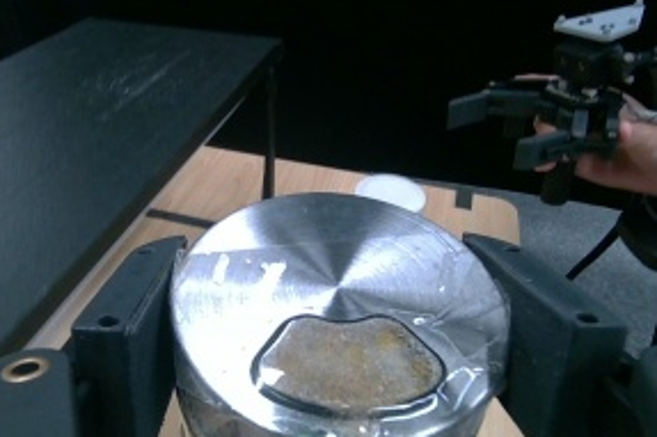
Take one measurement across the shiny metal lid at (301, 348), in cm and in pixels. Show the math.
Actual span ≈ 5.0 cm
Edge pixels: (179, 348), (504, 348)
Apparent span = 504 - 179 = 325 px
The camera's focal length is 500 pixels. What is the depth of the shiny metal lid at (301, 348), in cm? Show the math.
Depth = focal length × actual span / apparent span = 500 × 5.0 / 325 = 7.7 cm
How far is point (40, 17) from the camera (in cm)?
143.8
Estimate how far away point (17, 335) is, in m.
0.236
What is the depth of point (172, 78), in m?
0.483
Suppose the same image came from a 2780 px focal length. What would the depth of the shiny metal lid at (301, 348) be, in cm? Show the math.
Depth = focal length × actual span / apparent span = 2780 × 5.0 / 325 = 42.8 cm
